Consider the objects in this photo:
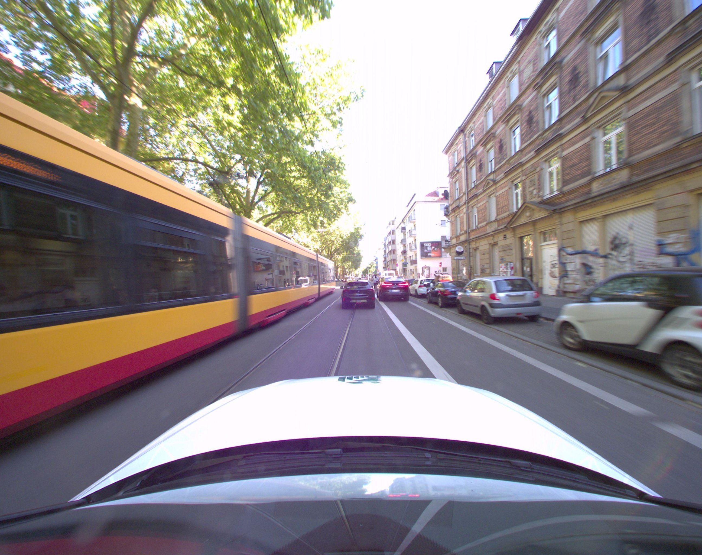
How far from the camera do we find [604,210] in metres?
11.2

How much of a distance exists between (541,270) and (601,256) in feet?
12.7

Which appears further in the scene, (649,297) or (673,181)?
(673,181)

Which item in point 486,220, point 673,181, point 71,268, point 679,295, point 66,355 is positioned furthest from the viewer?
point 486,220

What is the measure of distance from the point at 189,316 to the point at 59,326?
6.40ft

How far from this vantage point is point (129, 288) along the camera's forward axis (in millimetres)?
3732

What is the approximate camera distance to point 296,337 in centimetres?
704

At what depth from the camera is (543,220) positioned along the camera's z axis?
1481 centimetres

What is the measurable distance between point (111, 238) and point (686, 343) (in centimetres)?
992

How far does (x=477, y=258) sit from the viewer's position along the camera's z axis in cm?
2387

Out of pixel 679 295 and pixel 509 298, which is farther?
pixel 509 298

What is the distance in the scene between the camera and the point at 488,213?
21.0m

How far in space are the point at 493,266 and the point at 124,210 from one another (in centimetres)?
2234

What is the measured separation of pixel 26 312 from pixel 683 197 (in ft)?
49.2

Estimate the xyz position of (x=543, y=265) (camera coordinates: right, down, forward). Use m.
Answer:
(10.85, -0.62, 15.16)

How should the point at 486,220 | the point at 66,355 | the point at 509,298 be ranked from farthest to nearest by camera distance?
the point at 486,220
the point at 509,298
the point at 66,355

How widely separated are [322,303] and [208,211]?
1162 cm

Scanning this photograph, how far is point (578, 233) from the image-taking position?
41.2 feet

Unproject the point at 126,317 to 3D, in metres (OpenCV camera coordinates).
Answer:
(-2.93, 0.53, 3.35)

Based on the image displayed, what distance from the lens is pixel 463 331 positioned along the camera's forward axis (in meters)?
7.52

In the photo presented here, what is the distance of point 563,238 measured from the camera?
43.8 ft

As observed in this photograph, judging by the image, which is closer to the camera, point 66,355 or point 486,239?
point 66,355

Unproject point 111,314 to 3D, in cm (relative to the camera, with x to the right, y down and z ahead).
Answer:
(-291, 45, 313)
